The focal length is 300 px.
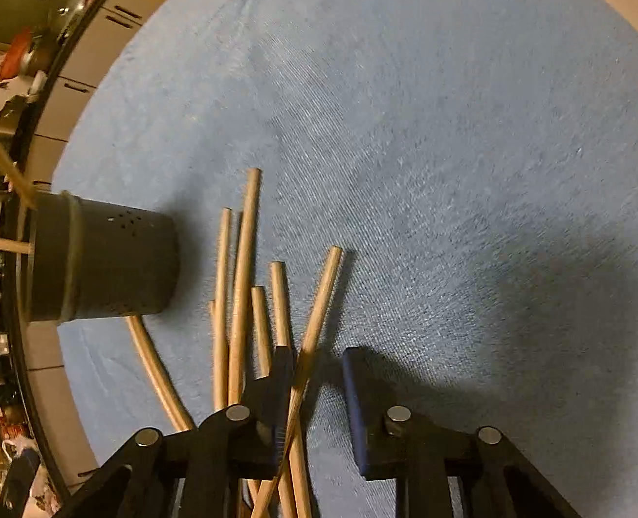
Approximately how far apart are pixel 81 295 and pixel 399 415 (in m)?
0.16

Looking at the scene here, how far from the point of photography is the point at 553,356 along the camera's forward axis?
8.6 centimetres

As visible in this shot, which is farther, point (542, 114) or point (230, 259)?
point (230, 259)

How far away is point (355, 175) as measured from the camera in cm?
13.0

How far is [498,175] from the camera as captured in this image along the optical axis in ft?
0.34

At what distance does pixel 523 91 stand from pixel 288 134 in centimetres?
12.0

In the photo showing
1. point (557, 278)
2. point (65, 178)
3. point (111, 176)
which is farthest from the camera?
point (65, 178)

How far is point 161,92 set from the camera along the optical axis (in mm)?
221

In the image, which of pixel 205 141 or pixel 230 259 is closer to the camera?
pixel 230 259

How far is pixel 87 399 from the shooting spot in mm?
273

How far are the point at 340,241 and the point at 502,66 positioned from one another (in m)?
0.12

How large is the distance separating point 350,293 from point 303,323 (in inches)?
1.05

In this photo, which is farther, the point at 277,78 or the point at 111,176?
the point at 111,176

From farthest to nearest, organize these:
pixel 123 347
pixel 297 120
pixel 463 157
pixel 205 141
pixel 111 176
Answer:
1. pixel 111 176
2. pixel 123 347
3. pixel 205 141
4. pixel 297 120
5. pixel 463 157

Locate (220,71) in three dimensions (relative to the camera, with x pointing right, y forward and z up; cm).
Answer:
(-7.1, 18.2, 14.0)

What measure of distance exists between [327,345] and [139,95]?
1.031 ft

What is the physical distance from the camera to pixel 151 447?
58mm

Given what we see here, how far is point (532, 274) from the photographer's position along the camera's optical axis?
0.307 feet

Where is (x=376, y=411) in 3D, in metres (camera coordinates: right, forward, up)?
(0.017, 0.079, -0.044)

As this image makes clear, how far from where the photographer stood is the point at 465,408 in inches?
3.93

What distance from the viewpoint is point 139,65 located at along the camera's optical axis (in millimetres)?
263

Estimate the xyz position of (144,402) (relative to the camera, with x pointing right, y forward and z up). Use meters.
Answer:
(-0.146, 0.199, -0.118)

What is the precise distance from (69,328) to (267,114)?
0.39 m
